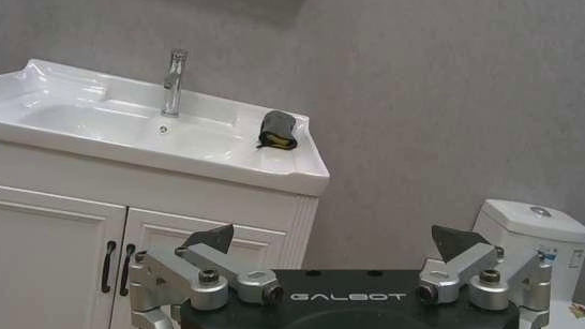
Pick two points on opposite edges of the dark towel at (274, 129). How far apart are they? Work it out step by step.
Real span: about 9.0 cm
Opposite edges: (261, 128), (293, 131)
Span in pixels = sqrt((293 - 261)^2 + (131 - 128)^2) = 32 px
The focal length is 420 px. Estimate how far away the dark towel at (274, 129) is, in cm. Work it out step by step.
Depth = focal length * real span / span in pixels = 420 * 9.0 / 32 = 118.1 cm
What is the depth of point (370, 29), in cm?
125.1
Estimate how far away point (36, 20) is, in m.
1.14
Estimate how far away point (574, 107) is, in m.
1.39
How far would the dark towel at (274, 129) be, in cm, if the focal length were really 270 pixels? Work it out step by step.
Depth = focal length * real span / span in pixels = 270 * 9.0 / 32 = 75.9 cm
